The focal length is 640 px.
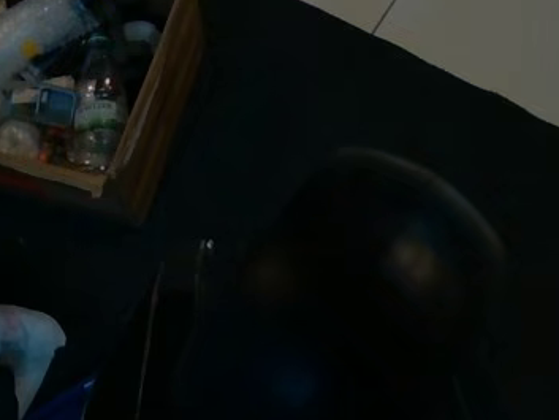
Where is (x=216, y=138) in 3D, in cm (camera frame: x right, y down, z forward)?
(-7.3, -8.0, 71.0)

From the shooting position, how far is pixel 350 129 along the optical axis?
0.715 m

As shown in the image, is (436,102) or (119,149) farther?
(436,102)

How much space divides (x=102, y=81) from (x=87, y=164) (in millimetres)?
94

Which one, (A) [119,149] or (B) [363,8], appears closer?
(A) [119,149]

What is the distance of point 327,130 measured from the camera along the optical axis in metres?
0.714

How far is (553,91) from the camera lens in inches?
28.79

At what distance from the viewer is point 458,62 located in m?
0.746

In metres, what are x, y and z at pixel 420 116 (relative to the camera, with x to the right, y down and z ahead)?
(0.155, -0.105, 0.721)

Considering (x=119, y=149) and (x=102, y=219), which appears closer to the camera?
(x=119, y=149)

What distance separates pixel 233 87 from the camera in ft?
2.393

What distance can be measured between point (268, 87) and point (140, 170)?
196 millimetres

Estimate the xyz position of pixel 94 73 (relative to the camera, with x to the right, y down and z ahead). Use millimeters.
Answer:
(-194, -142, 642)

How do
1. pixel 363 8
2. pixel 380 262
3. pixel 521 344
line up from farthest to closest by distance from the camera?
1. pixel 363 8
2. pixel 521 344
3. pixel 380 262

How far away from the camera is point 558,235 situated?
0.677 meters

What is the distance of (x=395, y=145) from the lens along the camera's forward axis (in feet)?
2.328

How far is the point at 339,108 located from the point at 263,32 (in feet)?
0.444

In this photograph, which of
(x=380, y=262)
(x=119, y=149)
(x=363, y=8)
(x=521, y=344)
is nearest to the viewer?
(x=380, y=262)

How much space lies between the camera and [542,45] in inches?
29.68

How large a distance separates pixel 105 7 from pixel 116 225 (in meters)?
0.233

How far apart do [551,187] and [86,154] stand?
478mm

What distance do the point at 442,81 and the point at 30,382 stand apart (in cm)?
54.5

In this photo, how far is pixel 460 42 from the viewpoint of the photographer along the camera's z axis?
756 millimetres
